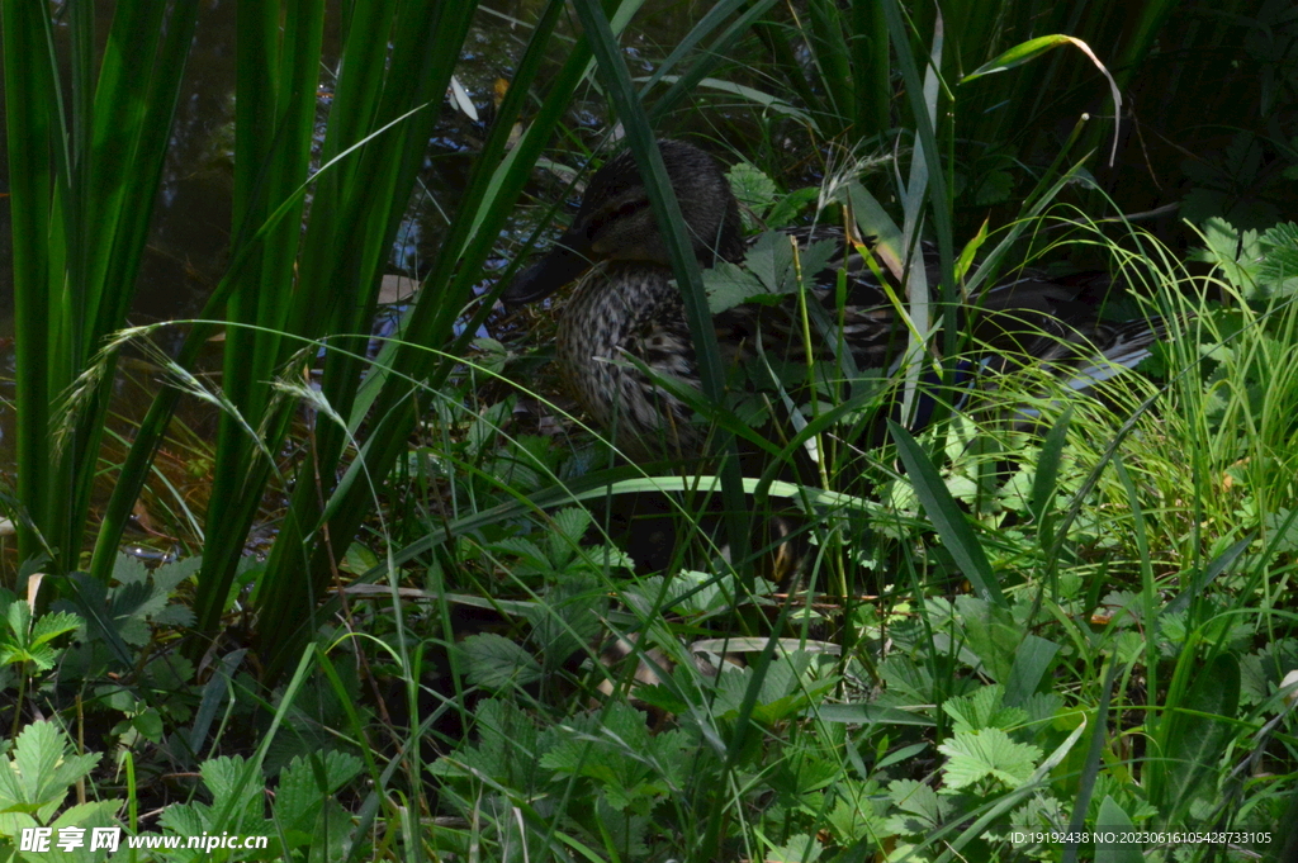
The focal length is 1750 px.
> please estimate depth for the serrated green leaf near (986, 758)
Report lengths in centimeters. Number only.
74.1
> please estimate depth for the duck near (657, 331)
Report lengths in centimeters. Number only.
111.5
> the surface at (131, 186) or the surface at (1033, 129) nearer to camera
surface at (131, 186)
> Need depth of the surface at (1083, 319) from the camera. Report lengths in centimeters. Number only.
113.1
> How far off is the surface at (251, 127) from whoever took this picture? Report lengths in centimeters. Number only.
84.2
